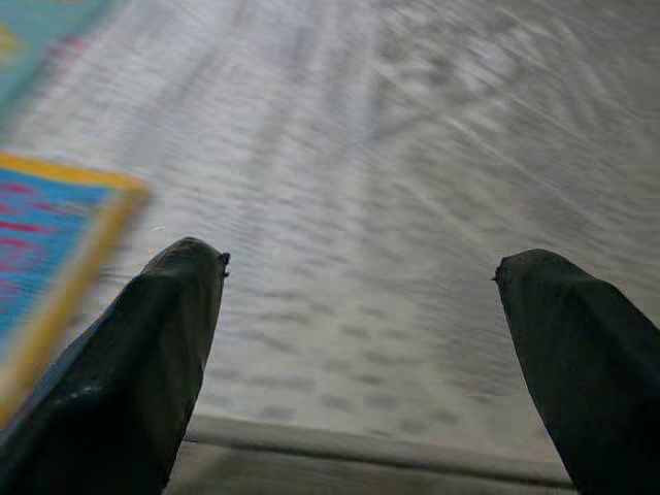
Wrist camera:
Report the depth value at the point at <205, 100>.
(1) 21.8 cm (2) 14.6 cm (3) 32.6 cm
(3) 32.6 cm
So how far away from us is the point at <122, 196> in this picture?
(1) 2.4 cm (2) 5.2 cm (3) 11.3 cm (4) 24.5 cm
(4) 24.5 cm
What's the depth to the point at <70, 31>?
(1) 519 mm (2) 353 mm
(2) 353 mm
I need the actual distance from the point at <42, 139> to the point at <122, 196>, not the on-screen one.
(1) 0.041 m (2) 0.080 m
(2) 0.080 m
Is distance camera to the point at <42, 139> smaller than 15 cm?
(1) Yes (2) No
(2) No
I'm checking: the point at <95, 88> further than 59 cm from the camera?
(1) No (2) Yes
(1) No
